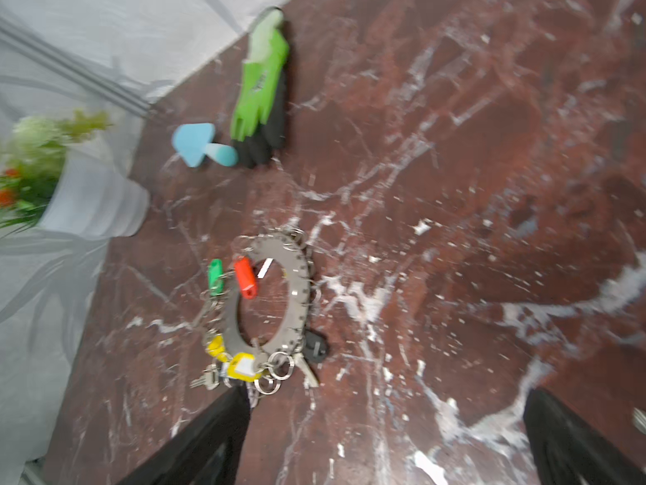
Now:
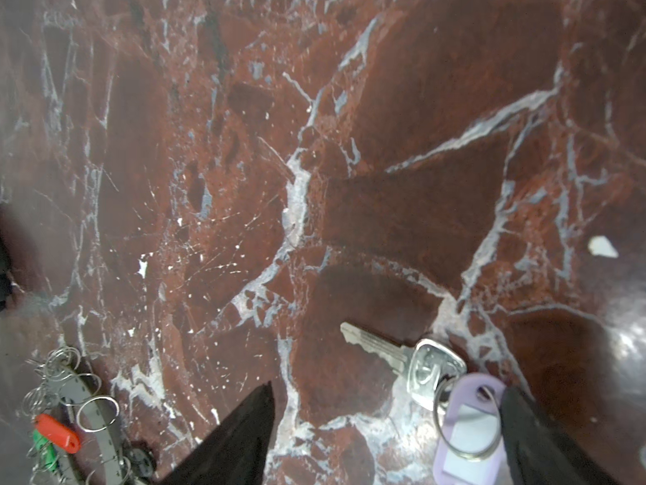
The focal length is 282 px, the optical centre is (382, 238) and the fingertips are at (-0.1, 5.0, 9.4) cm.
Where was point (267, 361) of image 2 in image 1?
[510, 366]
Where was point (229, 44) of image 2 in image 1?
[632, 149]
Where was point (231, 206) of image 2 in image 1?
[552, 245]
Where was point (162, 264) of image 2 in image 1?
[445, 237]
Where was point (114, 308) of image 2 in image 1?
[368, 235]
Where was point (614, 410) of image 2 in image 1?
out of view
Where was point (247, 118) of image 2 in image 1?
[615, 202]
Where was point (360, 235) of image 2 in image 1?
out of view
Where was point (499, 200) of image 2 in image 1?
out of view
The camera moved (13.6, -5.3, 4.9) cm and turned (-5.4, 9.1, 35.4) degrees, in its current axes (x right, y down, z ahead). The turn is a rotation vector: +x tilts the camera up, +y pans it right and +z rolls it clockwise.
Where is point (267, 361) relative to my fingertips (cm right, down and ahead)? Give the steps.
Match in image 1: (510, 366)
Lens distortion: small
Corrected for the turn = (510, 366) rotated by (5.4, -9.1, -35.4) degrees = (497, 254)
Shift in x = 497 − 267 = 230 px
Pixels from centre = 497 − 382 = 115 px
Depth = (focal length × move right − pixels from centre × move ahead) ÷ shift = (282 × 13.6 − 115 × 4.9) ÷ 230 = (3835.2 − 563.5) ÷ 230 = 3271.7 ÷ 230 = 14.2 cm
Right of the camera ≈ -5.8 cm
Down from the camera ≈ 5.8 cm
From the fingertips = (right, down, depth) − fingertips = (-5.8, 5.8, 14.2) − (-0.1, 5.0, 9.4) = (-5.7, 0.8, 4.8) cm
Would closing now pinch that exact spot? no
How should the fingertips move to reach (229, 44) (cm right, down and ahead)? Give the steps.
Match in image 1: (632, 149)
Lens distortion: small
Corrected for the turn = (632, 149) rotated by (5.4, -9.1, -35.4) degrees = (478, 19)
Shift in x = 478 − 229 = 249 px
Pixels from centre = 478 − 382 = 96 px
Depth = (focal length × move right − pixels from centre × move ahead) ÷ shift = (282 × 13.6 − 96 × 4.9) ÷ 249 = (3835.2 − 470.4) ÷ 249 = 3364.8 ÷ 249 = 13.5 cm
Right of the camera ≈ -7.3 cm
Down from the camera ≈ -8.7 cm
From the fingertips = (right, down, depth) − fingertips = (-7.3, -8.7, 13.5) − (-0.1, 5.0, 9.4) = (-7.2, -13.7, 4.1) cm
Would closing now pinch that exact spot? no
